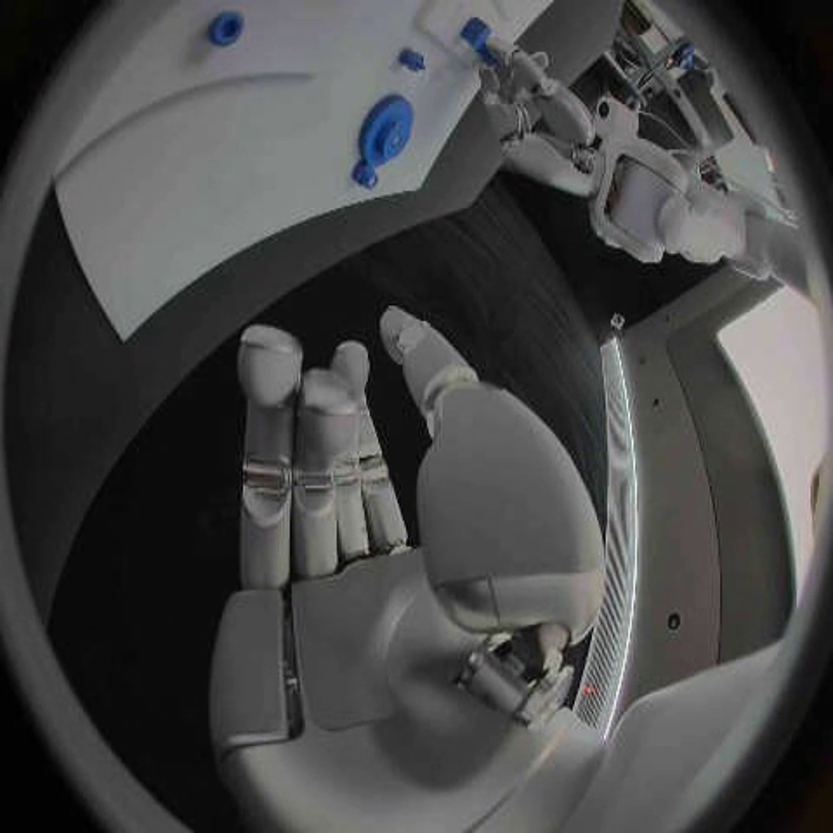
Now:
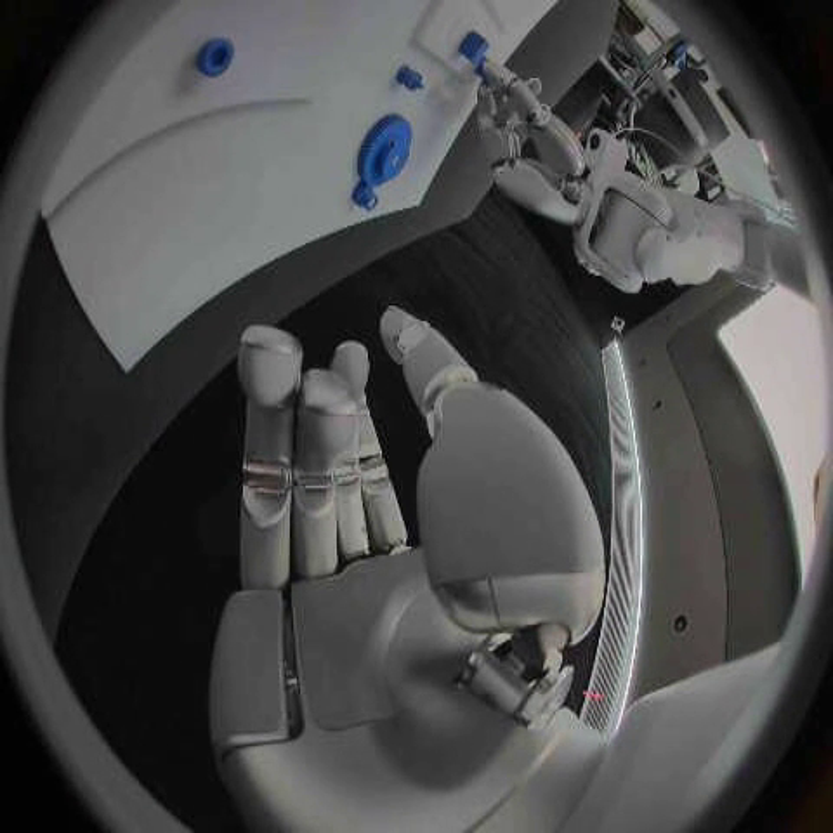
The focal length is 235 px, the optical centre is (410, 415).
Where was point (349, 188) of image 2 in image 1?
[350, 166]
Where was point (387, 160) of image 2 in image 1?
[388, 140]
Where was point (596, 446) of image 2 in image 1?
[594, 446]
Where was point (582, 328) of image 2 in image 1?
[581, 326]
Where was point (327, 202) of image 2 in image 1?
[327, 179]
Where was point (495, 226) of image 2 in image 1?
[497, 219]
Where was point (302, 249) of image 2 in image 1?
[302, 225]
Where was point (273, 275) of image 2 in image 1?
[272, 250]
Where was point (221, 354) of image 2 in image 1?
[217, 329]
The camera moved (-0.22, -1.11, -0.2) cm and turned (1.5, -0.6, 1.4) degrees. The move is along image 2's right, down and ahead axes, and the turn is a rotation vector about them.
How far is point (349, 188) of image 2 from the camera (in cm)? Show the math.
Same point in image 1: (350, 166)
Lens distortion: too large to triangulate
Estimated depth ≈ 18.0 cm
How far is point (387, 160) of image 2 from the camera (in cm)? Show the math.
Same point in image 1: (388, 140)
Lens distortion: too large to triangulate
Estimated depth ≈ 16.0 cm
